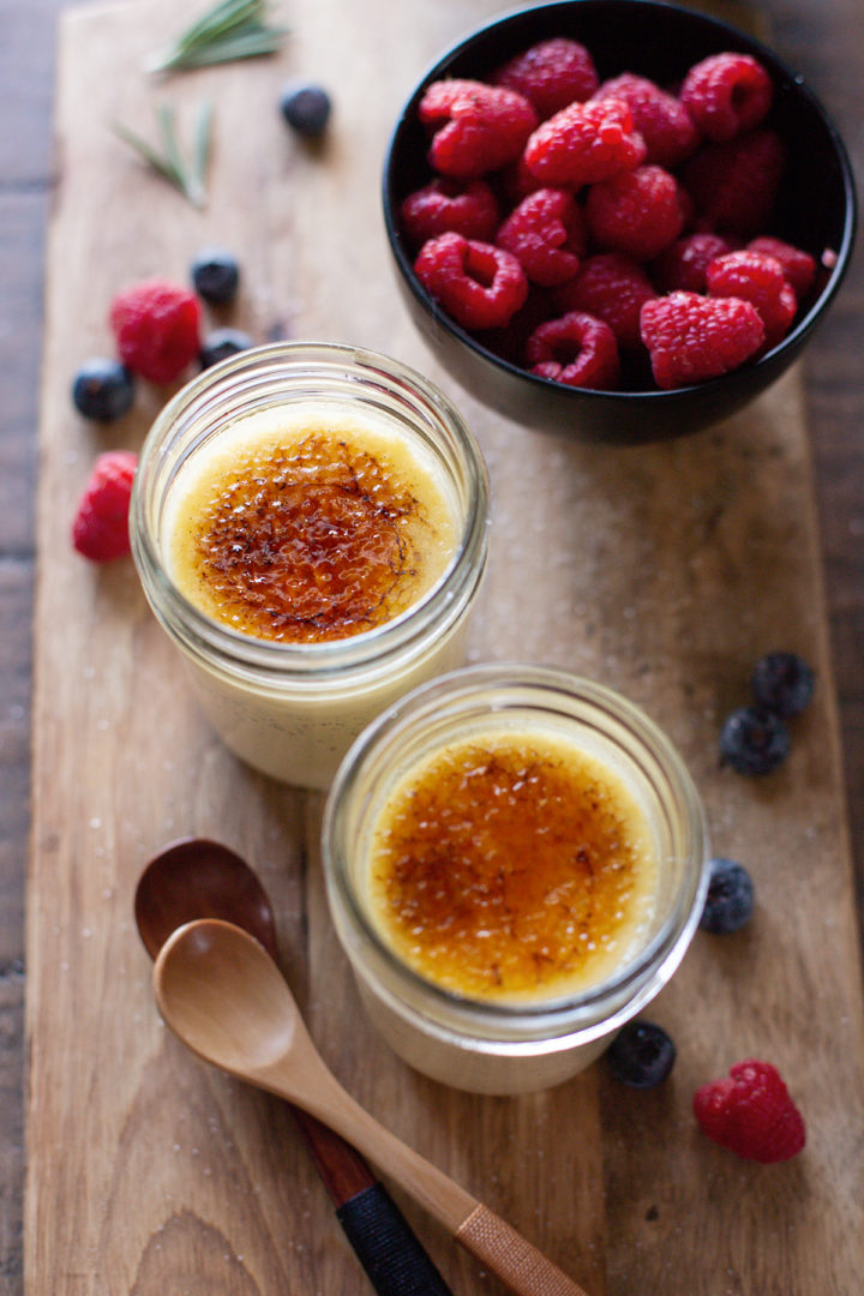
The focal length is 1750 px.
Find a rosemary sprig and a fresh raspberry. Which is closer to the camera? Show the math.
Rosemary sprig: at (174, 153), depth ≈ 48.5 cm
Fresh raspberry: at (699, 336), depth ≈ 39.9 cm
Compare the depths: 39.9 < 48.5
Closer to the camera: fresh raspberry
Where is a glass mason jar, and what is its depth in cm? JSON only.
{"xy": [322, 673], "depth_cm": 36.8}
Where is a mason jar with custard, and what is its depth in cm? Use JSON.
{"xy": [310, 545], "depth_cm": 39.7}
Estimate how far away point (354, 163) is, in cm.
49.0
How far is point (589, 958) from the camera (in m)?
0.372
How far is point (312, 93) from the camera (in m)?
0.483
